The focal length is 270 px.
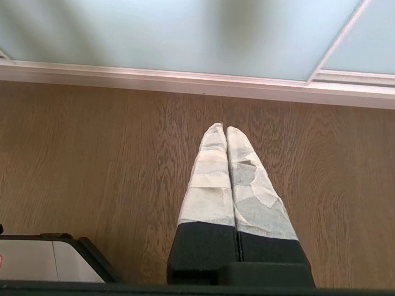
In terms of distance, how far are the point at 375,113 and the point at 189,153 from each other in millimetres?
555

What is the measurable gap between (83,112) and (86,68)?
0.120m

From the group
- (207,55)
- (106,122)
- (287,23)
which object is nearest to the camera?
(287,23)

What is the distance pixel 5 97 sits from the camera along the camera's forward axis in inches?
30.19

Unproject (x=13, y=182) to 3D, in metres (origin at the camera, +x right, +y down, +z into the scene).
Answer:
(-0.485, 0.092, 0.697)

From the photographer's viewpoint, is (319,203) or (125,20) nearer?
(125,20)

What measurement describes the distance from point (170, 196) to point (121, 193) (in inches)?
4.95

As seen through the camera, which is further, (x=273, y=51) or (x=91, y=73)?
(x=91, y=73)

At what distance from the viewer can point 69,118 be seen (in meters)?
0.752

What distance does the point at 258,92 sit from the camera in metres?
0.747

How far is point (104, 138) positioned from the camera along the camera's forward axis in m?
0.736

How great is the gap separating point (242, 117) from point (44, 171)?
0.557 m

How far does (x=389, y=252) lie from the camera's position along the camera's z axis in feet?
2.206

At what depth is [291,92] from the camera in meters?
0.735

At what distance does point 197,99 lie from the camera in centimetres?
77.2

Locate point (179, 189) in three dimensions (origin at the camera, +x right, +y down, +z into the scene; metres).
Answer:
(-0.048, 0.110, 0.697)

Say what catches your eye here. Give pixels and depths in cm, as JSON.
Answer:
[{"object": "wood floor", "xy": [58, 164], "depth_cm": 71.3}]

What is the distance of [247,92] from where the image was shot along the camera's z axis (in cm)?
75.4
